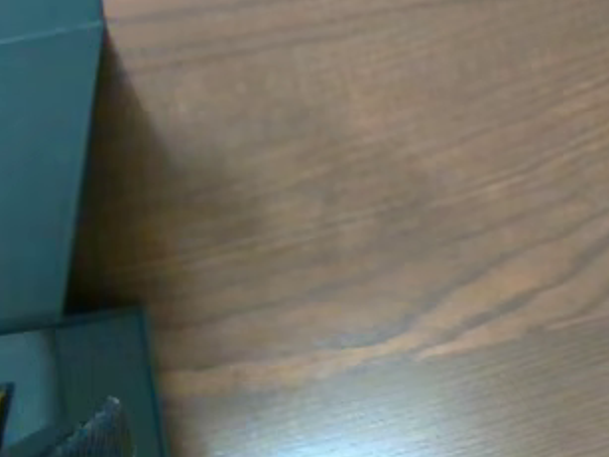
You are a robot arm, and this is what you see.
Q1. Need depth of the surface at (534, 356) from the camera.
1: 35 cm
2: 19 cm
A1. 1: 35 cm

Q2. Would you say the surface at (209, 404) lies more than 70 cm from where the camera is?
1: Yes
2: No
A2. 2: No

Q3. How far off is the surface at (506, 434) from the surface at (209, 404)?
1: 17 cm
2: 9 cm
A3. 1: 17 cm

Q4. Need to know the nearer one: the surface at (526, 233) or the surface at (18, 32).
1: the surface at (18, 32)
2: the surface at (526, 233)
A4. 2: the surface at (526, 233)

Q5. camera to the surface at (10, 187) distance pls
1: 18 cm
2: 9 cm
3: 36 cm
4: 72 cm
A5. 3: 36 cm

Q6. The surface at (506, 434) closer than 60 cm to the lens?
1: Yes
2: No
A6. 1: Yes

